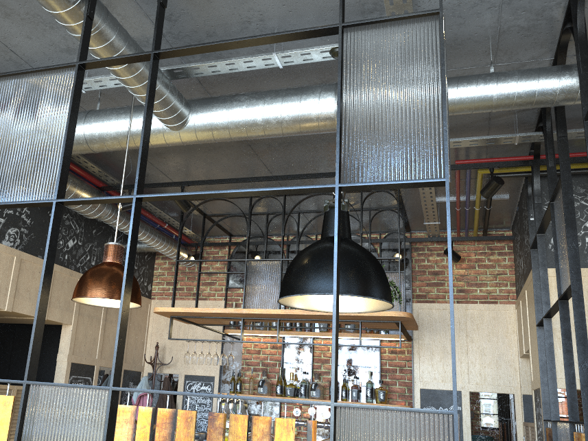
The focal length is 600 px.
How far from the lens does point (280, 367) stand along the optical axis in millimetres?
6704

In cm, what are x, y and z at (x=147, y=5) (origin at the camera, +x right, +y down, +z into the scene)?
(-76, -111, 305)

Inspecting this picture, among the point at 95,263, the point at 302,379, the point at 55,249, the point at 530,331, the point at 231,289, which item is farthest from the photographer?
the point at 231,289

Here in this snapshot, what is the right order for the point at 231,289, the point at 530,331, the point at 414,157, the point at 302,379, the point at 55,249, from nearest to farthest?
the point at 414,157 → the point at 55,249 → the point at 530,331 → the point at 302,379 → the point at 231,289

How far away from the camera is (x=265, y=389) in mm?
6623

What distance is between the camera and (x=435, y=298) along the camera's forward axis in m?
6.62

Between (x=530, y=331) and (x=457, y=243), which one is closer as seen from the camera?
(x=530, y=331)

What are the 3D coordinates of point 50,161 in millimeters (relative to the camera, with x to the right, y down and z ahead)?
(-954, -232, 2286)

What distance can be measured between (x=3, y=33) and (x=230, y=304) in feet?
14.7

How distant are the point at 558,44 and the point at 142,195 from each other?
242 cm

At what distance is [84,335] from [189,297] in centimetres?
159

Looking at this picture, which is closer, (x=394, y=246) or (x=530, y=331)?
(x=530, y=331)

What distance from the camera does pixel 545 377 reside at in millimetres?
4596

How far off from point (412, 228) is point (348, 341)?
1.42m

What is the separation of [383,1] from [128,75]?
1308 millimetres

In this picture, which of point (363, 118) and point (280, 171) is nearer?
point (363, 118)

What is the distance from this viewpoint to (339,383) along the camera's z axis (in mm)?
6600

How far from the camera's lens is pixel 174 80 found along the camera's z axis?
12.4 feet

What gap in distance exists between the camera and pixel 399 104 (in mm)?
1988

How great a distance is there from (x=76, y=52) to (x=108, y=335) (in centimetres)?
380

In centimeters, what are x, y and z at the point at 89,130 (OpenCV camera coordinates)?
(-129, -57, 371)

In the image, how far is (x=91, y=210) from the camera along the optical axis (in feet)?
17.0

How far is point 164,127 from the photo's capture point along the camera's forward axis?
359cm
